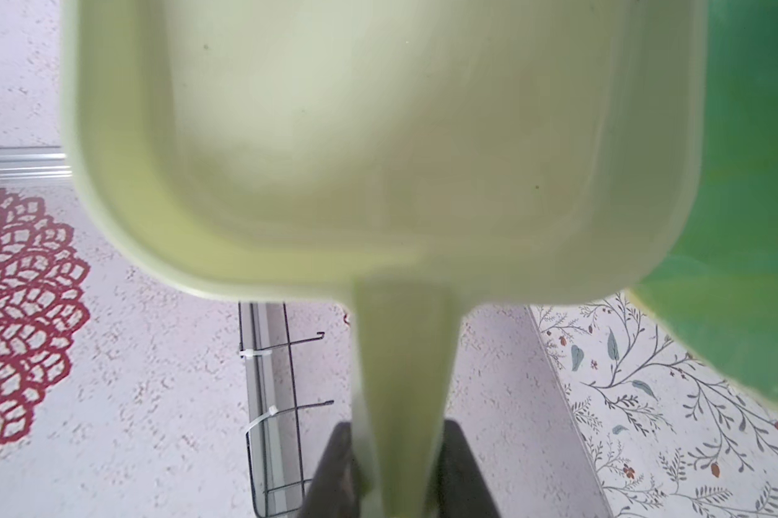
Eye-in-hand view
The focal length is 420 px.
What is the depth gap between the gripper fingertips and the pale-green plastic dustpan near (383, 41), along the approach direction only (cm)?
3 centimeters.
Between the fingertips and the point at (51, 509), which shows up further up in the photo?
The fingertips.
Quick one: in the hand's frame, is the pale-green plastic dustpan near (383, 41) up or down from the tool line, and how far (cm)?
Up: 8 centimeters.
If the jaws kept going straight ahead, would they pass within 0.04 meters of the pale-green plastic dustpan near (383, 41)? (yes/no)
No.
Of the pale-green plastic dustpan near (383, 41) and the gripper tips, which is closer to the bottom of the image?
The gripper tips.
